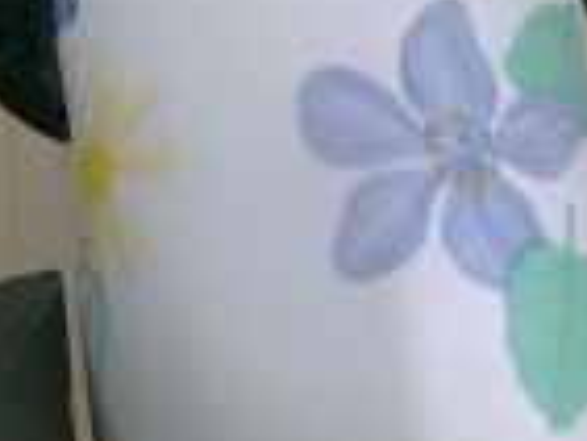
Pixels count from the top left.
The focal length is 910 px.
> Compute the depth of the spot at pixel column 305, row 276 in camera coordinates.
68 mm
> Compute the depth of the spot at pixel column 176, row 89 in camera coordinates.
73 mm
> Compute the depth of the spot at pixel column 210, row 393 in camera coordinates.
70 mm
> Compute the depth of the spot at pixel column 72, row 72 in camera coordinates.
81 mm
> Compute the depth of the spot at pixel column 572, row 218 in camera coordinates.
72 mm
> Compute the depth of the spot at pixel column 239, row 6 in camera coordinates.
72 mm
